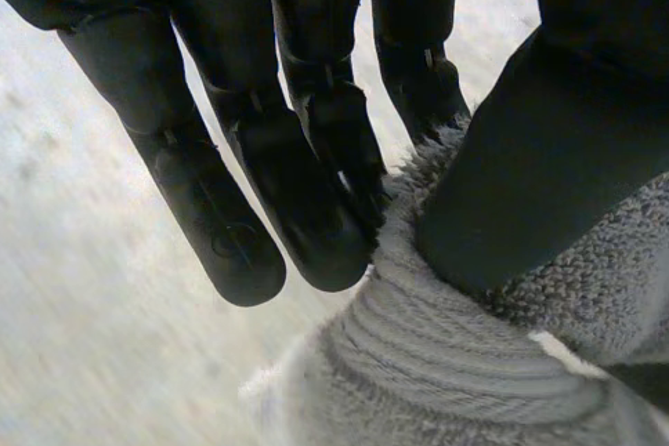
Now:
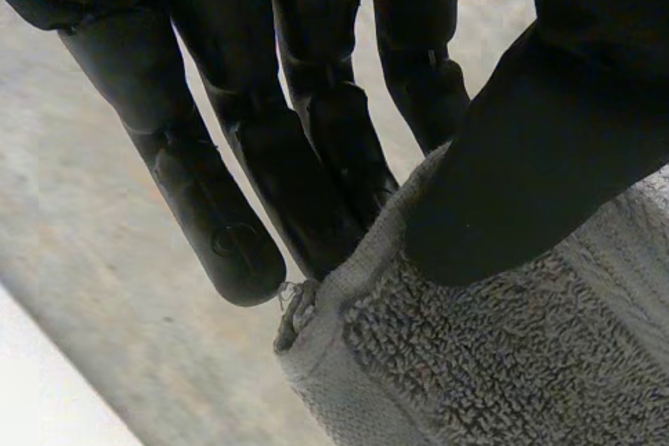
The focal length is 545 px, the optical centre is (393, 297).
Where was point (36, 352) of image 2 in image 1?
out of view
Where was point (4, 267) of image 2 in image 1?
out of view
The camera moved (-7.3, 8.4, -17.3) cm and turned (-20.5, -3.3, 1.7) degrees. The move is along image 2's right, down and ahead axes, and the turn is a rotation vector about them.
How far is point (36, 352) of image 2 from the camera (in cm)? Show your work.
Same point in image 1: out of view, so can't triangulate
Depth ≈ 64.0 cm
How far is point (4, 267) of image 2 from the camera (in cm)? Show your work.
Same point in image 1: out of view, so can't triangulate
Depth ≈ 64.8 cm
